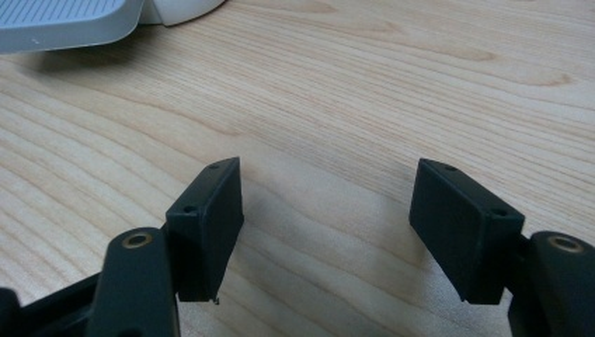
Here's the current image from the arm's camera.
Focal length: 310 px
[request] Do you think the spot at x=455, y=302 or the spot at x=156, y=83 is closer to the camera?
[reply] the spot at x=455, y=302
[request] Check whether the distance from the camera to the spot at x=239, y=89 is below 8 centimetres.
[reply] no
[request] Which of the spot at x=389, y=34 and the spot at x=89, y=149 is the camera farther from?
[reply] the spot at x=389, y=34
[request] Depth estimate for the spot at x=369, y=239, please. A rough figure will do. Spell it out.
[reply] ten centimetres
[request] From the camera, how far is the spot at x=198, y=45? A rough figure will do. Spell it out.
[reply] fifteen centimetres
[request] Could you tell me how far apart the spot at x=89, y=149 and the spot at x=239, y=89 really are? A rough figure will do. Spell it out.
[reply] seven centimetres
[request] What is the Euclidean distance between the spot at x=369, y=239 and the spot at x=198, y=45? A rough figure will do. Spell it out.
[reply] twelve centimetres
